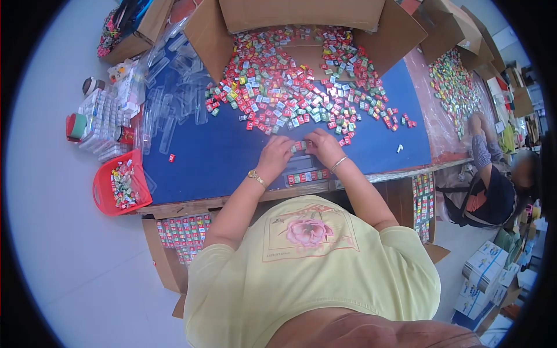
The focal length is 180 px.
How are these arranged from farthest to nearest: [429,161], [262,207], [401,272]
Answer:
1. [429,161]
2. [262,207]
3. [401,272]

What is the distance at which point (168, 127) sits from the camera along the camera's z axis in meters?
0.533

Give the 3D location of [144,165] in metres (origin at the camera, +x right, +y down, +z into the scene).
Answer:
(-0.515, -0.042, 0.542)

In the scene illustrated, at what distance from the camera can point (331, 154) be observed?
0.433m

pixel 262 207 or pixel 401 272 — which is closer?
pixel 401 272

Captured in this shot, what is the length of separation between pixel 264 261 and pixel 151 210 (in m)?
0.530

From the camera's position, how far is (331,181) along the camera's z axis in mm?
513

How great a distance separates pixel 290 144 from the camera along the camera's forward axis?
486 millimetres

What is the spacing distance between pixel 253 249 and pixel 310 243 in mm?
88

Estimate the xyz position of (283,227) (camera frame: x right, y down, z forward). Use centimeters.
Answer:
(0.6, 8.8, 29.8)

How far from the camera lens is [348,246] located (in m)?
0.237

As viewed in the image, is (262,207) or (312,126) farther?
(312,126)

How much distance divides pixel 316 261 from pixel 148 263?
1022mm

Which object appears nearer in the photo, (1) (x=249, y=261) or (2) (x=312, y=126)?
(1) (x=249, y=261)

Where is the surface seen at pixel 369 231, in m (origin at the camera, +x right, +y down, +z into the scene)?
(0.154, 0.095, 0.271)

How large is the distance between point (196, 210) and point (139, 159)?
312mm

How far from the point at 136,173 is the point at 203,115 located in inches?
14.05

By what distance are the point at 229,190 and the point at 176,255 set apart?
57.8cm

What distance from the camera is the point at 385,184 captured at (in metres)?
0.656

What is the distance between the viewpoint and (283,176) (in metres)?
0.535

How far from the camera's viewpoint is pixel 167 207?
1.749 ft

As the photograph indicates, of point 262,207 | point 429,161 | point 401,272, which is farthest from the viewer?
point 429,161

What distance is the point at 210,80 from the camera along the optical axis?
0.525 metres
